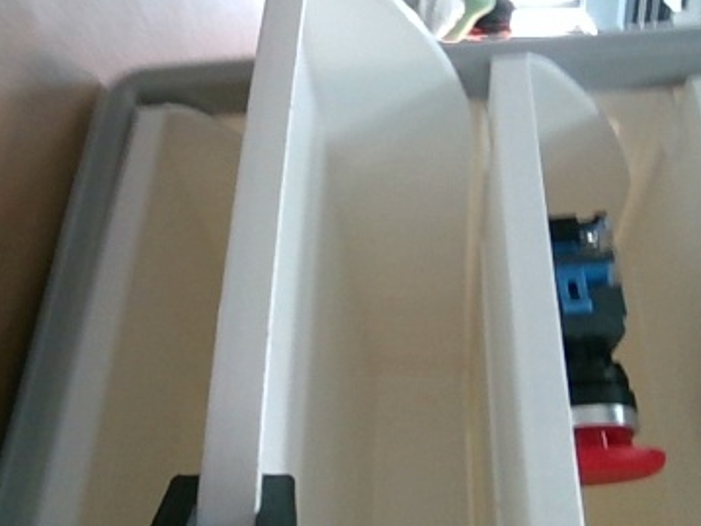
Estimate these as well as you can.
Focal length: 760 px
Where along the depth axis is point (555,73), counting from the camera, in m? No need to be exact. 0.27 m
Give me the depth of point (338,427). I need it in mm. 283 mm
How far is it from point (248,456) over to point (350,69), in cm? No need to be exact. 15 cm
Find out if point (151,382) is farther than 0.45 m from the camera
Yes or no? No
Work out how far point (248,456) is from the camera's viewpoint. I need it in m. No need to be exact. 0.15 m
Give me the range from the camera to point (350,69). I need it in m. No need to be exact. 0.26 m
